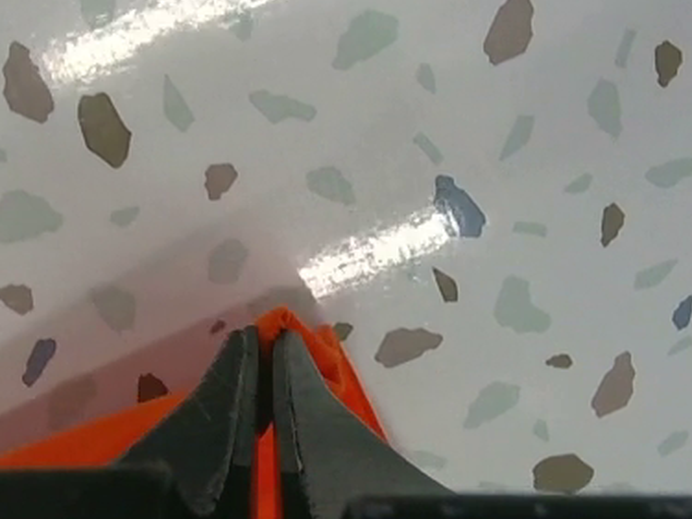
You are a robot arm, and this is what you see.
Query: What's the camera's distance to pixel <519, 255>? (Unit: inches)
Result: I'd estimate 8.9 in.
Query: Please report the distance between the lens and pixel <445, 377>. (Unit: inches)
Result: The depth is 9.1 in.
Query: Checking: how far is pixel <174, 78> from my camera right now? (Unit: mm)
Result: Roughly 192 mm.
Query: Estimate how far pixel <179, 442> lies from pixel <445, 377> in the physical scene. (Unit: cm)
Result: About 15.3 cm.
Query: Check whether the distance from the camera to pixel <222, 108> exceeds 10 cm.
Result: yes
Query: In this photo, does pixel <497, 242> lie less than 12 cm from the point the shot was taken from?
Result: no
